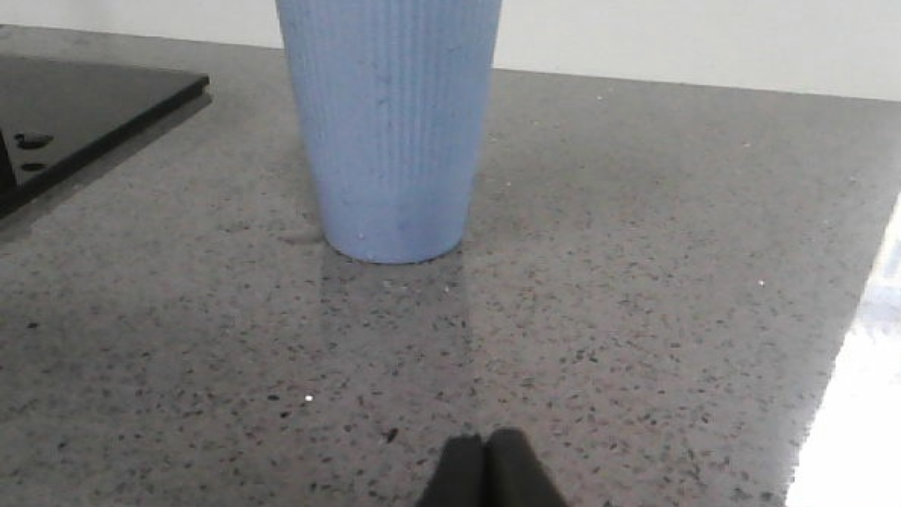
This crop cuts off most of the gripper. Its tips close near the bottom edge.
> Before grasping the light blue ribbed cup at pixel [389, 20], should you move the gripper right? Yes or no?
No
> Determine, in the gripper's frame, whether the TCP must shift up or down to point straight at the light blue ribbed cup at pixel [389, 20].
Up
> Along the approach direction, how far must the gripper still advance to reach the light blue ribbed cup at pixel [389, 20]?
Roughly 5.4 in
